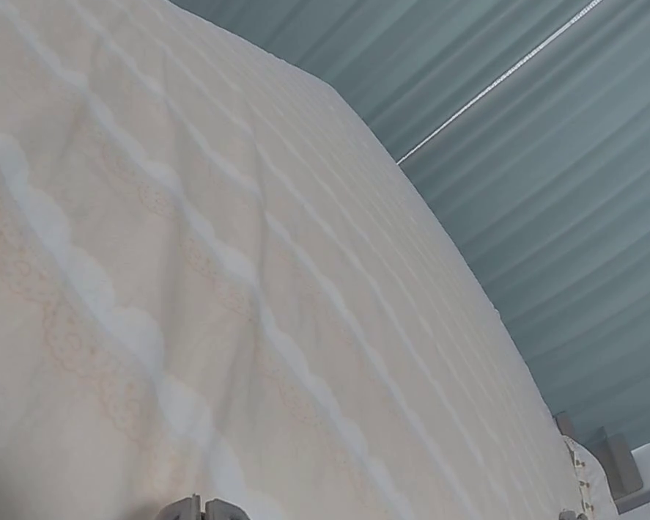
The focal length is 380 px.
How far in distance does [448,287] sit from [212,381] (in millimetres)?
604

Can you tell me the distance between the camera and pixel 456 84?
1.427 meters

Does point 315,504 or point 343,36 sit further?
point 343,36

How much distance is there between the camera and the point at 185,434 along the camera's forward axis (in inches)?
4.20

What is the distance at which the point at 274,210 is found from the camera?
26.2 cm

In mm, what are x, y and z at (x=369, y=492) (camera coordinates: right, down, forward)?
(28, 111, 170)

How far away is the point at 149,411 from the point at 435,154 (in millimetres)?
1554

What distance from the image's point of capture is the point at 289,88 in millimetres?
642

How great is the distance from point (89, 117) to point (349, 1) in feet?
5.290

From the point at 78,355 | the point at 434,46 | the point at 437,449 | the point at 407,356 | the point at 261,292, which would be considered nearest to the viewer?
the point at 78,355

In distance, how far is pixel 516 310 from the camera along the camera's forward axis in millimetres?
1569

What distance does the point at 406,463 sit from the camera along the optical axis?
0.217 m

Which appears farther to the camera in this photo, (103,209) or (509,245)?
(509,245)

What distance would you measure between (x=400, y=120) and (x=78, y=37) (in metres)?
1.436

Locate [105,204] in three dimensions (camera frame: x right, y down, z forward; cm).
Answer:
(-8.7, -2.5, 13.7)

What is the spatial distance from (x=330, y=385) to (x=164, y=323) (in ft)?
0.326

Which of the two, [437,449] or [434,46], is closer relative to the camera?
[437,449]

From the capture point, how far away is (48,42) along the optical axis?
0.174m

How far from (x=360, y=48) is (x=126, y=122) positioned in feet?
4.997

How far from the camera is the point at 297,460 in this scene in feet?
0.467

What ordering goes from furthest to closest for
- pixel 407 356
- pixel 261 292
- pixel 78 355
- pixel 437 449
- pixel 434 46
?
pixel 434 46 → pixel 407 356 → pixel 437 449 → pixel 261 292 → pixel 78 355

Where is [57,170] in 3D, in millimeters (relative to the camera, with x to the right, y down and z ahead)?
(-104, -40, 127)

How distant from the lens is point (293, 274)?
229 mm
